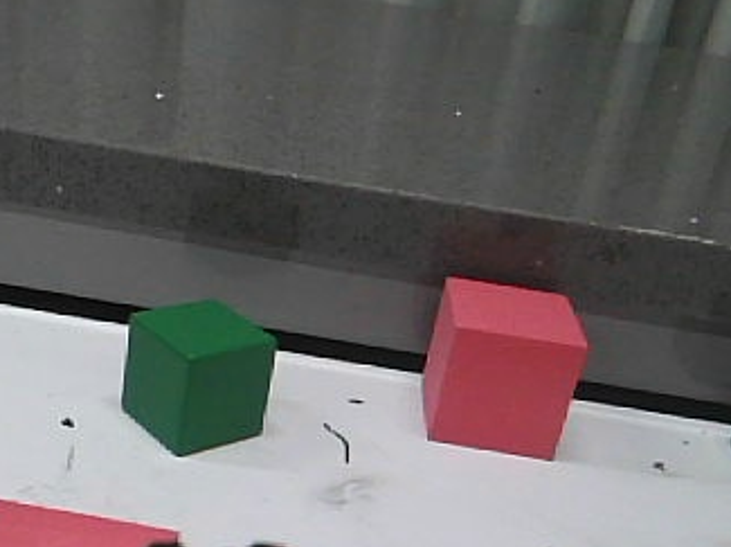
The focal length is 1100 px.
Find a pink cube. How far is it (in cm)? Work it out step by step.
Location: (509, 345)
Edge pixels: (490, 449), (517, 289)
Span in the image = sqrt((517 - 490)**2 + (449 - 289)**2) = 162 px
Physical span ~ 7.9 cm
Distance = focal length * physical span / span in the image = 1100 * 7.9 / 162 = 53.6 cm
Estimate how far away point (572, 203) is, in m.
0.562
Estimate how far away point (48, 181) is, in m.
0.564
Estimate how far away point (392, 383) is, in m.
0.568
